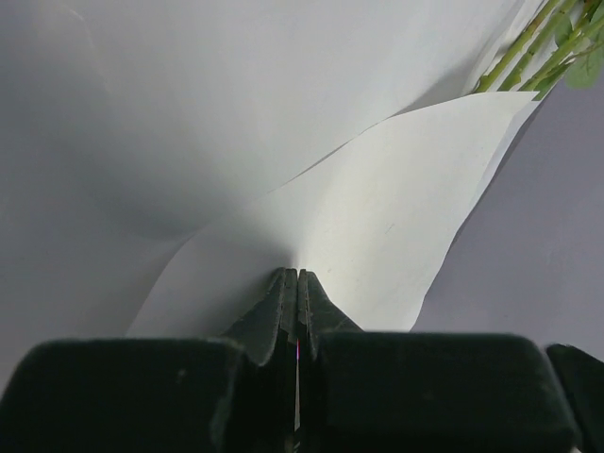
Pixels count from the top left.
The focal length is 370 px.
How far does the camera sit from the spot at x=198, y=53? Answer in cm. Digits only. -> 6.7
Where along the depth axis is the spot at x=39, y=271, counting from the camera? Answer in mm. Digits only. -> 67
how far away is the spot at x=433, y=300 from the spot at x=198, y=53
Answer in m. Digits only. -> 0.713
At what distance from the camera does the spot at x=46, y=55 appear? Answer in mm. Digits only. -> 50
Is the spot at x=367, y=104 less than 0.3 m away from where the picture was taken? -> Yes
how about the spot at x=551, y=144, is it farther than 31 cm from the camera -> Yes
